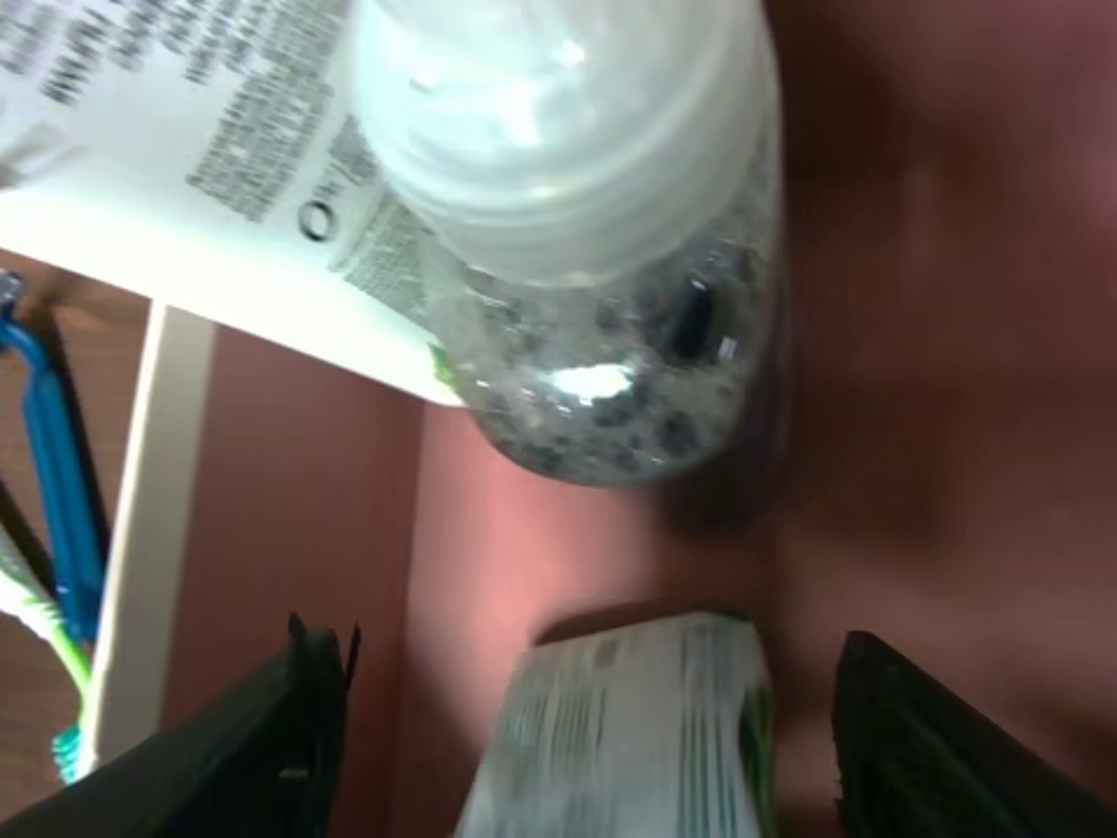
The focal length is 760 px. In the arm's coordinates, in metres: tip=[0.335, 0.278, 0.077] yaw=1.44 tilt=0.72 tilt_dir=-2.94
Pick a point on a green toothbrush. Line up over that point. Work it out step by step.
Green toothbrush: pixel (19, 594)
Spot straight below the gripper: (667, 663)
Gap right in the image ≈ -0.192 m
Gap up in the image ≈ 0.012 m
Image right, in the arm's axes = (cos(yaw), sin(yaw)) = (cos(1.44), sin(1.44)) = (0.130, 0.991)
Image up, in the arm's axes = (-sin(yaw), cos(yaw)) = (-0.991, 0.130)
Move = gap right × image right + gap up × image up = -0.192 × (0.130, 0.991) + 0.012 × (-0.991, 0.130) = (-0.037, -0.189) m
Goal = tip + move = (0.335, 0.278) + (-0.037, -0.189) = (0.298, 0.089) m
Distance to move = √((-0.037)² + (-0.189)²) = 0.193 m
Lined up already (within 0.02 m)? 0.193 ≥ 0.02, so no
